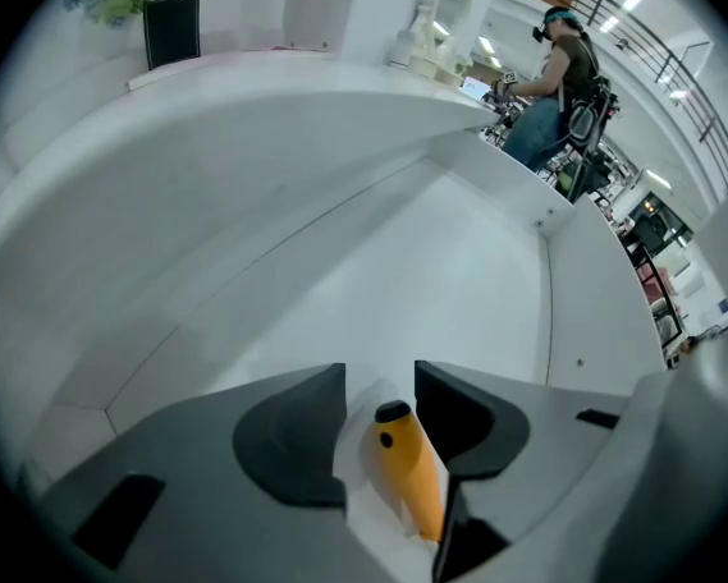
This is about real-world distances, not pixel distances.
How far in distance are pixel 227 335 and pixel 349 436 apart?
4.13 inches

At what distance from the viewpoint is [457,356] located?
14.3 cm

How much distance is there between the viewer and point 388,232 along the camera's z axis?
0.191 metres

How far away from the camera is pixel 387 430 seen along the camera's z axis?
0.093m

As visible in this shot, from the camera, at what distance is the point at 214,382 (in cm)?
10.4

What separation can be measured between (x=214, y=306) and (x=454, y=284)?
20.7 centimetres

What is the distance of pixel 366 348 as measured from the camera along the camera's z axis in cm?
13.6

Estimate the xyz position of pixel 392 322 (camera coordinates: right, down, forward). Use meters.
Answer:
(0.022, 0.025, 0.148)

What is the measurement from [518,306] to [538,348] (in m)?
0.051

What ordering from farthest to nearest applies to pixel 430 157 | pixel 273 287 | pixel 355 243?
pixel 430 157 → pixel 355 243 → pixel 273 287

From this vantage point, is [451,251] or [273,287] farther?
[451,251]

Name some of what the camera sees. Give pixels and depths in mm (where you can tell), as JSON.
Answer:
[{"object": "open white drawer", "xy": [410, 244], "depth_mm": 189}, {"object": "orange-handled screwdriver", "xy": [407, 469]}]

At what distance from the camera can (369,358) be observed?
0.436 ft

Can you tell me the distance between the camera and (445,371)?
7.7 centimetres

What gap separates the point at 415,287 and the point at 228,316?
0.151 metres

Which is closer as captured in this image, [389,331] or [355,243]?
[389,331]

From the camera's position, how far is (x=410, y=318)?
152 mm

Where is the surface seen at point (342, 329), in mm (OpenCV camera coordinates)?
(-16, 27, 139)
